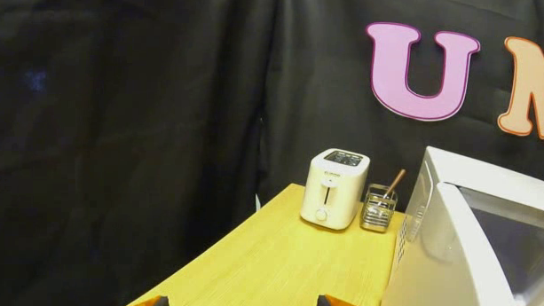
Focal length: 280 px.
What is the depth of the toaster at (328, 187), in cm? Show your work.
Real size ≈ 12.9 cm
Edge pixels: (305, 182), (361, 195)
Apparent size = sqrt((361 - 305)^2 + (195 - 182)^2) = 57 px
Depth = focal length * real size / apparent size = 280 * 12.9 / 57 = 63.4 cm
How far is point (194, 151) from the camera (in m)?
0.593
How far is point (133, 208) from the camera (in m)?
0.484
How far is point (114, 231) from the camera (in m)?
0.456
